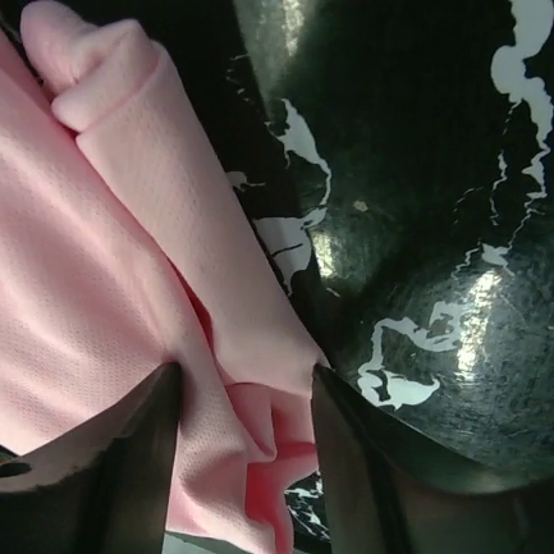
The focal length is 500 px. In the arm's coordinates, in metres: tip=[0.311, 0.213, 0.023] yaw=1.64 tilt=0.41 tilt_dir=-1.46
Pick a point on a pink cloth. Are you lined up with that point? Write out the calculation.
Pink cloth: at (36, 250)
Where the gripper would land: (242, 377)
Error right in the picture ≈ -0.046 m
Error up in the picture ≈ 0.046 m
Picture right, in the arm's axes = (cos(yaw), sin(yaw)) = (cos(1.64), sin(1.64)) = (-0.069, 0.998)
Picture up, in the arm's axes = (-sin(yaw), cos(yaw)) = (-0.998, -0.069)
Move = error right × picture right + error up × picture up = -0.046 × (-0.069, 0.998) + 0.046 × (-0.998, -0.069) = (-0.043, -0.049) m
Target = tip + move = (0.311, 0.213) + (-0.043, -0.049) = (0.268, 0.164) m
Length of the move = √((-0.043)² + (-0.049)²) = 0.065 m
Lined up (within 0.02 m)? 0.065 ≥ 0.02, so no
